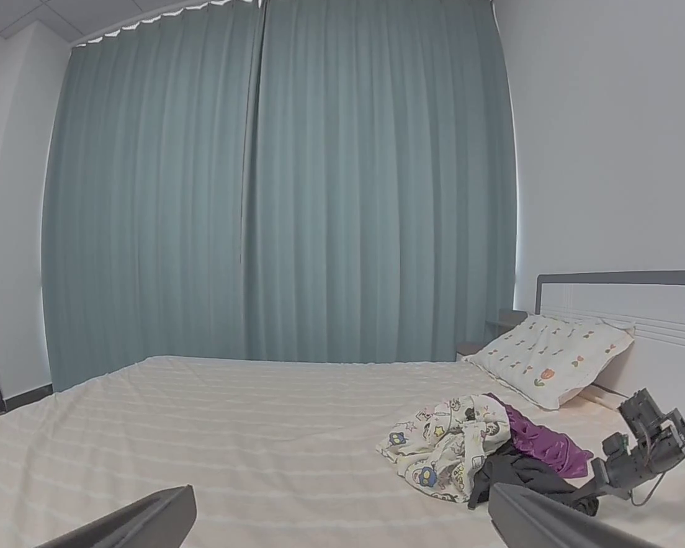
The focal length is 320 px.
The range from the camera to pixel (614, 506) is 0.4 metres.
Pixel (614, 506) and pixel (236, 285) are 1.9 metres apart.
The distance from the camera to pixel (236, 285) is 1.9 metres.
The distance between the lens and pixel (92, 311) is 1.9 metres.
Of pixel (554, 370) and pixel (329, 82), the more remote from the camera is pixel (329, 82).
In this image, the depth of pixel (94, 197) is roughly 2.0 metres.
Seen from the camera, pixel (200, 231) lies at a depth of 1.9 metres.
